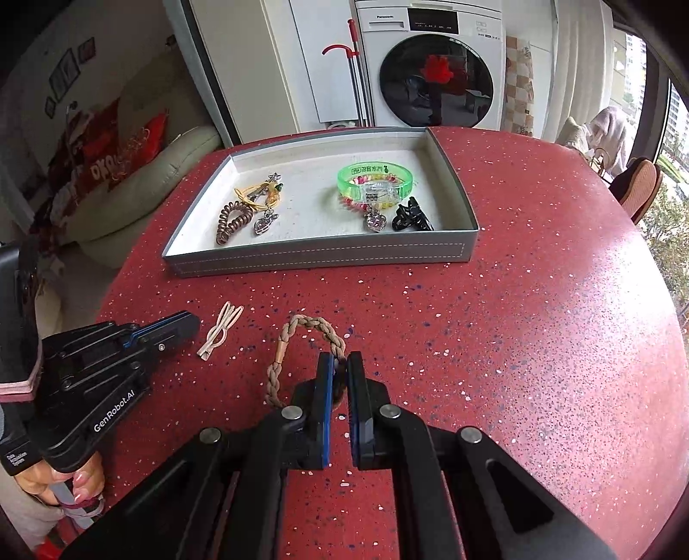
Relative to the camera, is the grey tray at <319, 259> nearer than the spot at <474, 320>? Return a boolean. False
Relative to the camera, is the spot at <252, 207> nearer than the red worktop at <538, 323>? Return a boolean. False
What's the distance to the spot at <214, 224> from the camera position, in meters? 0.29
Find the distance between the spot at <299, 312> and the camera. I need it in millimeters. 200
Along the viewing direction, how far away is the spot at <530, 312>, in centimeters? 16
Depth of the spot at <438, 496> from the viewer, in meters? 0.04
